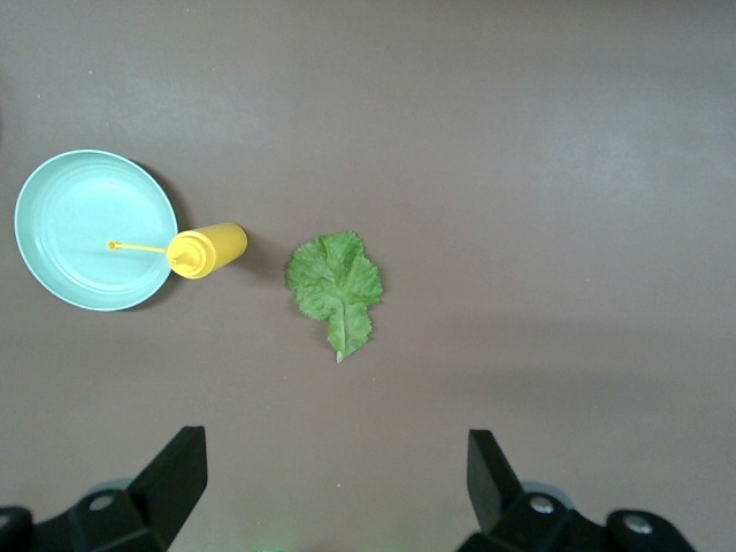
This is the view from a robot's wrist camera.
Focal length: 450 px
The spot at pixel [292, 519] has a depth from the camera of 0.648 metres.
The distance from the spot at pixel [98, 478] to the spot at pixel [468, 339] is 0.562 metres.
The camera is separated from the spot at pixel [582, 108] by 0.550 metres.
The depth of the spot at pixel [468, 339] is 0.602 metres.
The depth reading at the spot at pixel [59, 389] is 0.607 metres.
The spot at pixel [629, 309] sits 0.597 metres from the camera.
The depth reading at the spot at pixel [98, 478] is 0.632 metres.
